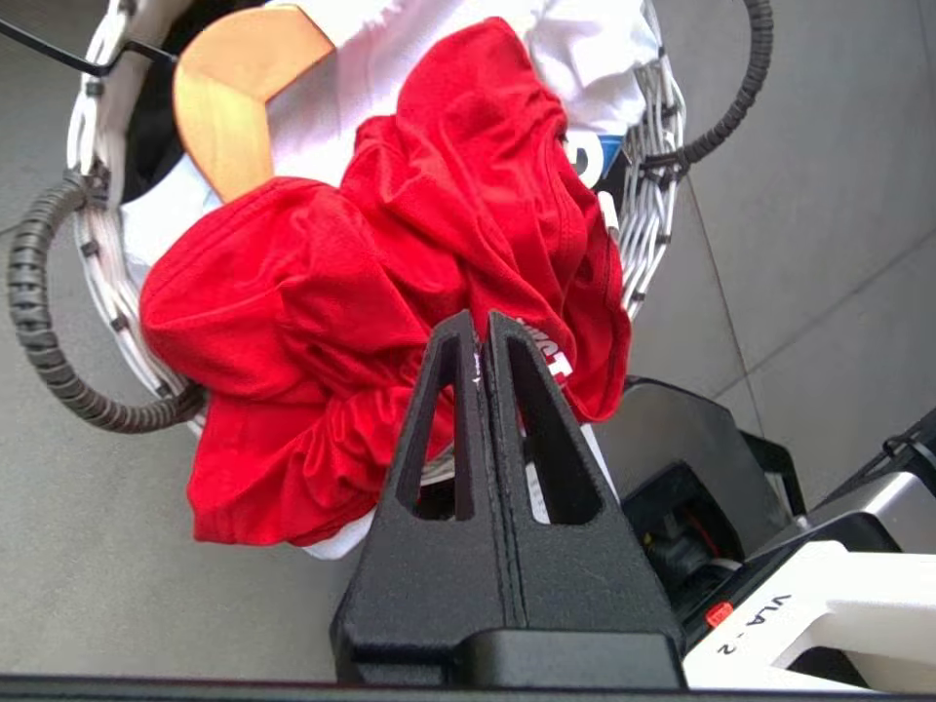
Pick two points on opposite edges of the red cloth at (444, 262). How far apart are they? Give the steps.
True size ~ 23.7 cm
Opposite edges: (184, 374), (594, 198)
Size in the image = sqrt((594 - 184)**2 + (374 - 198)**2) = 446 px
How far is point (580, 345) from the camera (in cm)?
40.1
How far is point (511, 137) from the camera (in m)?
0.337
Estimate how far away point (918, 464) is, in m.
0.461
